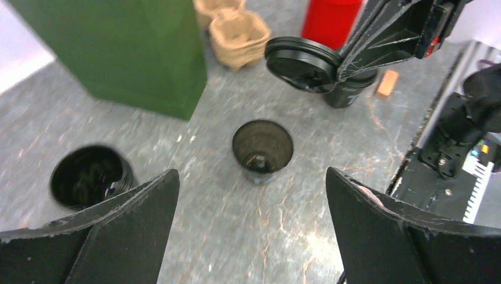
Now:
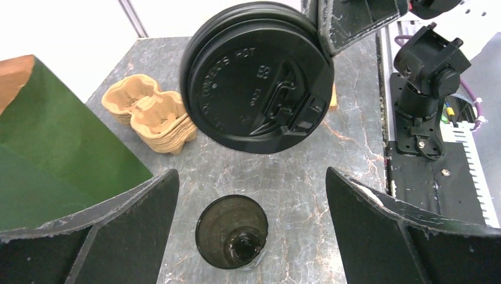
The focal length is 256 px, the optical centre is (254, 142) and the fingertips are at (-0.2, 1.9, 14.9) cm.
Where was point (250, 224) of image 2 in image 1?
[271, 153]
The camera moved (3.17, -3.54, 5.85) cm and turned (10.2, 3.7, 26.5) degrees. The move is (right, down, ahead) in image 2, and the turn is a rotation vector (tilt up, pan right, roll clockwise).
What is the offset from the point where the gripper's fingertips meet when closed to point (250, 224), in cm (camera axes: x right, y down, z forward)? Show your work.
Match in image 1: (271, 153)
Lens distortion: small
Without the rotation = (271, 153) rotated by (-10.2, -3.7, -26.5) degrees = (269, 193)
Disparity in y = 193 − 224 = -31 px
Pixels from centre = 193 − 142 = 51 px
Depth = (focal length × move down − pixels from centre × move ahead) ÷ disparity = (256 × (-3.54) − 51 × 5.85) ÷ (-31) = (-906.24 − 298.35) ÷ (-31) = -1204.59 ÷ (-31) = 38.9 cm
Right of the camera = (x − centre x) × depth ÷ focal length = (250 − 254) × 38.9 ÷ 256 = -0.6 cm
Down from the camera = (y − centre y) × depth ÷ focal length = (224 − 142) × 38.9 ÷ 256 = 12.5 cm
From the fingertips = (right, down, depth) − fingertips = (-0.6, 12.5, 38.9) − (-0.2, 1.9, 14.9) = (-0.4, 10.6, 24.0) cm
Between the fingers? no
